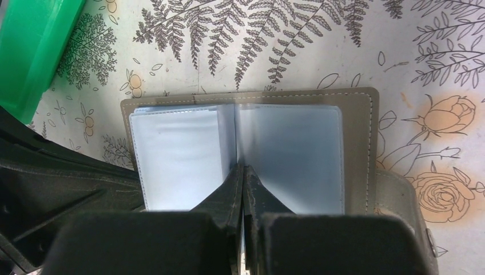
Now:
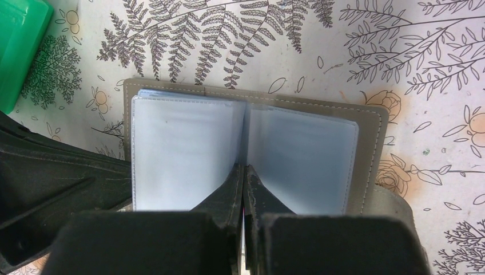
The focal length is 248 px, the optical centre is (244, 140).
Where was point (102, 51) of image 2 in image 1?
[138, 32]
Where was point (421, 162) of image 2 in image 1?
out of view
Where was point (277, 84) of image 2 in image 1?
[328, 80]
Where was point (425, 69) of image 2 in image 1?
out of view
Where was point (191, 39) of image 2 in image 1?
[235, 24]
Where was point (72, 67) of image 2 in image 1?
[108, 48]
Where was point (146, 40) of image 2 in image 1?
[185, 23]
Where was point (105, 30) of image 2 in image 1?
[143, 9]
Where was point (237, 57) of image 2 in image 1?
[285, 47]
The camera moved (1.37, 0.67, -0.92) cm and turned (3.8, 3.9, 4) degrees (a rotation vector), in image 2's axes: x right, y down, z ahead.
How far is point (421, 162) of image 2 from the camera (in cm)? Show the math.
Same point in image 1: out of view, so can't triangulate
Depth ~ 12.6 cm
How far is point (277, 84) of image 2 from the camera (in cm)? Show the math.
Same point in image 1: (328, 80)
Lens distortion: small
Corrected for the turn = (328, 80) rotated by (-3.8, -3.9, -4) degrees = (305, 93)
Shift in x = 305 - 277 = 28 px
Pixels from centre = 305 - 244 = 61 px
Depth = (focal length * move right - pixels from centre * move ahead) / shift = (248 * 1.37 - 61 * (-0.92)) / 28 = (339.76 - (-56.12)) / 28 = 395.88 / 28 = 14.1 cm
